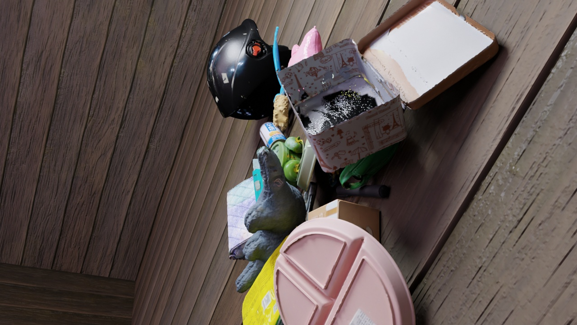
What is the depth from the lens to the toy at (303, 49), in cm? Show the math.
Edges: (288, 65), (320, 36)
Real span across the line of sight ≈ 9.9 cm
Span in pixels = sqrt((320 - 288)^2 + (65 - 36)^2) = 43 px
Focal length ≈ 410 px
Depth = focal length * real span / span in pixels = 410 * 9.9 / 43 = 94.4 cm
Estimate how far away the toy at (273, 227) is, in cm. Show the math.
Edges: (269, 148), (243, 292)
Real span across the line of sight ≈ 27.9 cm
Span in pixels = sqrt((269 - 243)^2 + (292 - 148)^2) = 146 px
Depth = focal length * real span / span in pixels = 410 * 27.9 / 146 = 78.3 cm
